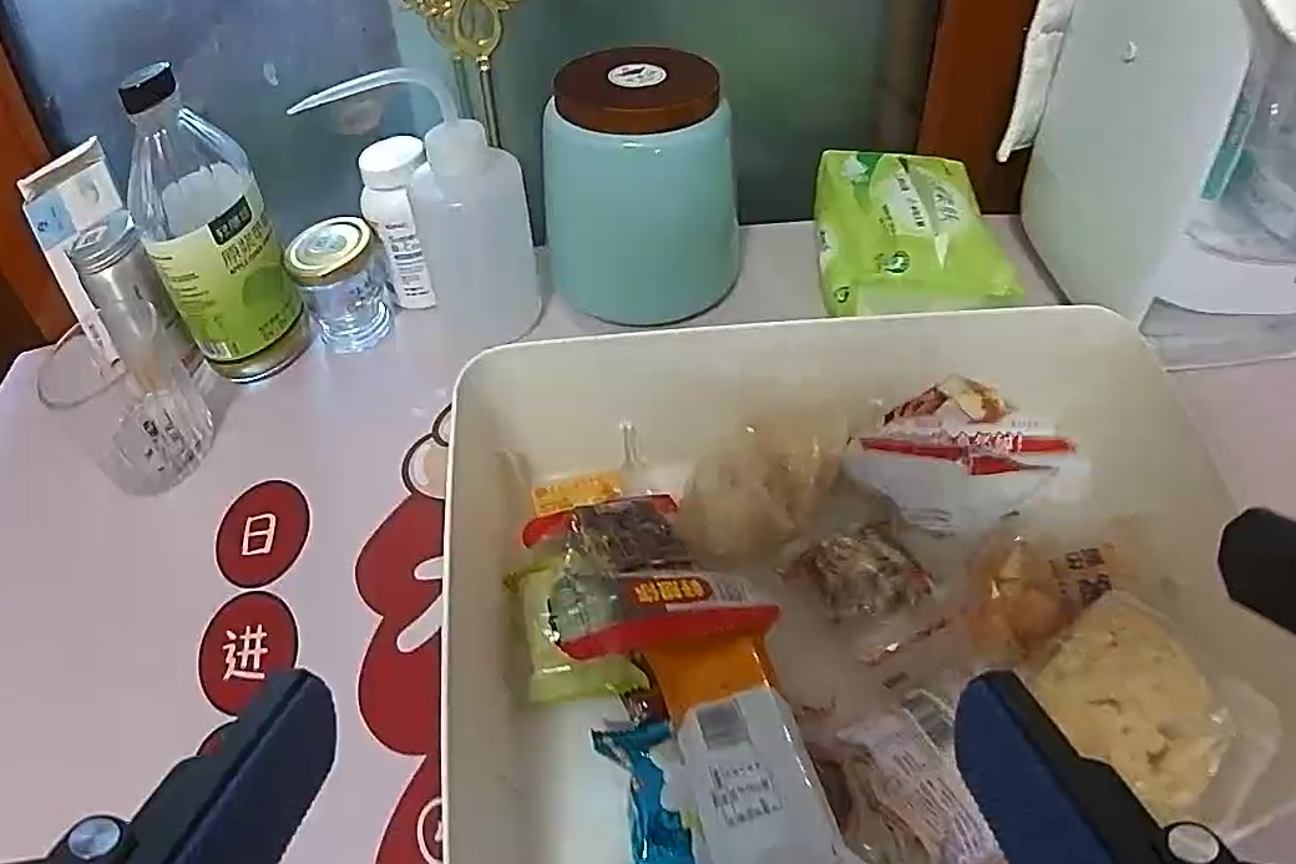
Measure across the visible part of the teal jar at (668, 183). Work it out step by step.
Actual size ≈ 10.3 cm
Edges: (543, 195), (736, 178)
Apparent size = √((736 − 543)² + (195 − 178)²) = 194 px
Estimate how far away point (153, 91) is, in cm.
29.0
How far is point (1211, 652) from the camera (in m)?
0.254
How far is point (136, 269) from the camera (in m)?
0.361
